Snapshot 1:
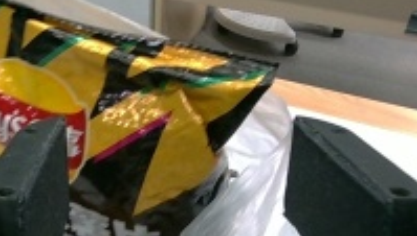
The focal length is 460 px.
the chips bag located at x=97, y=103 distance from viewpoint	15.5 cm
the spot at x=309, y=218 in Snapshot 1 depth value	9.9 cm
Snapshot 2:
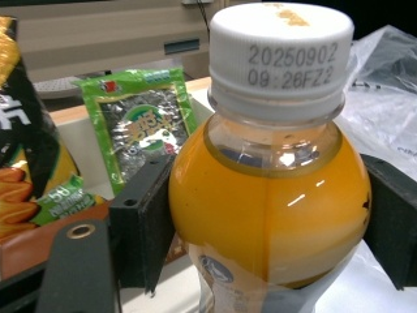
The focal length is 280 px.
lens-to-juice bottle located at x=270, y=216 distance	5.4 cm
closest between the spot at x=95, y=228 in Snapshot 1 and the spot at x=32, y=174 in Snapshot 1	The spot at x=32, y=174 in Snapshot 1
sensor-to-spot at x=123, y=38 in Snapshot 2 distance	141.7 cm
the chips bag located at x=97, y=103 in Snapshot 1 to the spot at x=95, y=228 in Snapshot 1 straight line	6.2 cm
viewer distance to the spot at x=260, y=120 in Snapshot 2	5.2 cm
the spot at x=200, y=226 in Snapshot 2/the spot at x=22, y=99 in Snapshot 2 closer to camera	The spot at x=200, y=226 in Snapshot 2
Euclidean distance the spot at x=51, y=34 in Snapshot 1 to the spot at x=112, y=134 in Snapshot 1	4.1 cm
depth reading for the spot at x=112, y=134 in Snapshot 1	15.6 cm
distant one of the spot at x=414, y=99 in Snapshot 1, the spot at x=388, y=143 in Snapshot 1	The spot at x=414, y=99 in Snapshot 1
